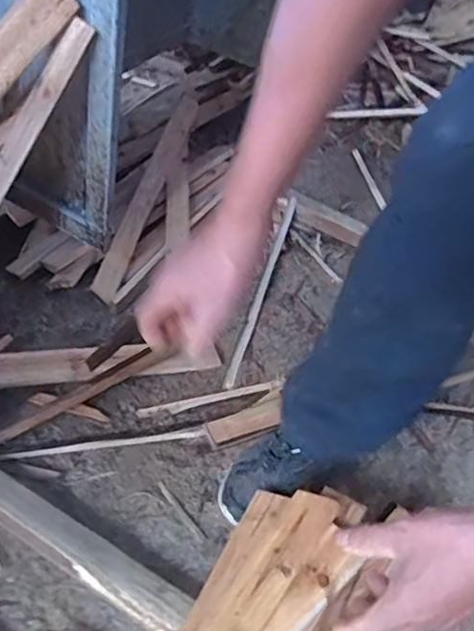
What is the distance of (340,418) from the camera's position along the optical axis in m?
0.719

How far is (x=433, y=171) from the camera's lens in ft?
1.566

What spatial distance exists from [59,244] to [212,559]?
59.9cm

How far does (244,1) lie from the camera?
1.407 metres

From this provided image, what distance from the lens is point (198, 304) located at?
0.493 metres

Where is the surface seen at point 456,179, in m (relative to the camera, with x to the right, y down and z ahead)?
(0.156, -0.096, 0.473)

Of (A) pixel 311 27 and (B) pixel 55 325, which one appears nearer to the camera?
(A) pixel 311 27

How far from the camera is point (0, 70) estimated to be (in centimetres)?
67.0

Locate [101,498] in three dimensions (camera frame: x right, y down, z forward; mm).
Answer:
(-191, 259, 762)

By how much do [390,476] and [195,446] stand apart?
303 millimetres

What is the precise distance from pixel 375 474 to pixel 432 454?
0.103 meters

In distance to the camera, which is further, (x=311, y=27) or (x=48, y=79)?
(x=48, y=79)

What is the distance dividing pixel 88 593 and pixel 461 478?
59.0 cm

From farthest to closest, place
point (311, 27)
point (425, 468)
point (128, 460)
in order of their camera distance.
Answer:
point (425, 468)
point (128, 460)
point (311, 27)

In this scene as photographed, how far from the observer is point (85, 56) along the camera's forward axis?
685mm

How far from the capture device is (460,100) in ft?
1.497

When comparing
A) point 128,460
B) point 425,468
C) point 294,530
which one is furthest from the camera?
point 425,468

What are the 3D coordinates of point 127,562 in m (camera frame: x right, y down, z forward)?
(-0.137, 0.309, 0.675)

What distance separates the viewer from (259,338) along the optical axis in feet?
3.417

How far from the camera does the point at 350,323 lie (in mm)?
611

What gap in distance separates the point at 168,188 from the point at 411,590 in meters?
0.896

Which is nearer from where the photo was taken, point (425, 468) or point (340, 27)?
point (340, 27)

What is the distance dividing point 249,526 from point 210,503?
0.107 metres
